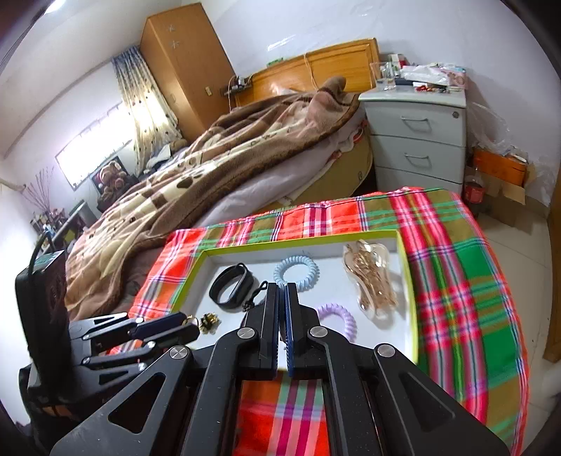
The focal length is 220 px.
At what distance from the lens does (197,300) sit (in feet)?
0.950

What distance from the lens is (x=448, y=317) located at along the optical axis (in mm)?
150

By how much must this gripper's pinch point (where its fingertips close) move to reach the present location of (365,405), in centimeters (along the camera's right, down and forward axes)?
(2.2, 1.0, -8.7)

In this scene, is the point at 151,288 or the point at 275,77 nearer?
the point at 151,288

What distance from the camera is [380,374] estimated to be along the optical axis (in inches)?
2.15

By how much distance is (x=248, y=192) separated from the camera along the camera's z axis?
1.888ft

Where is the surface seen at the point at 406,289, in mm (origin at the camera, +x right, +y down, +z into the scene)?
(123, 52, 178)

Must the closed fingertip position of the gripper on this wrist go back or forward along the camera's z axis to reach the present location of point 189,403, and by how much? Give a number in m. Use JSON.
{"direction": "back", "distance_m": 0.077}

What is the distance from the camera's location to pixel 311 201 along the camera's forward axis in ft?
2.294

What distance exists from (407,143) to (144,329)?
86.5 centimetres

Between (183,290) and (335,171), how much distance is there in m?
0.635

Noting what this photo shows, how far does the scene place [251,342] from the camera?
74 mm

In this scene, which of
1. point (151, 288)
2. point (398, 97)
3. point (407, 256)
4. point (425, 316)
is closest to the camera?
point (425, 316)

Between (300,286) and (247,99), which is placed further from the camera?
(247,99)

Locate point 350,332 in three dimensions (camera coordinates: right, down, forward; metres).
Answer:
(0.067, 0.092, 0.183)

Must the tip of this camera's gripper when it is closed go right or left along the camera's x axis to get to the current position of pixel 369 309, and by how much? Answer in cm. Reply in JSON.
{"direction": "right", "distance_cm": 8.3}

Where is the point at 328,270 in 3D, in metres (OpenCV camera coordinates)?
(0.059, 0.042, 0.253)

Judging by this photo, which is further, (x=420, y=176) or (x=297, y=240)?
(x=420, y=176)

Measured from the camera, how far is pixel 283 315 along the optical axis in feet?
0.343

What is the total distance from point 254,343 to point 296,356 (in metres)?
0.017

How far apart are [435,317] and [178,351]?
216mm

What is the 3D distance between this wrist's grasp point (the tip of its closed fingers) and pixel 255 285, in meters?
0.153

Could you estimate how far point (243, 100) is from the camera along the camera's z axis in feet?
5.593

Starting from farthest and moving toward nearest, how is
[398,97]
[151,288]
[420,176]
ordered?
[420,176] > [398,97] > [151,288]

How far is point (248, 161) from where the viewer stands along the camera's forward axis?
0.616 metres

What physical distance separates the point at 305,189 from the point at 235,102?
1.663 meters

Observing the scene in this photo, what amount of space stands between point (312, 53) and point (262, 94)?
0.651m
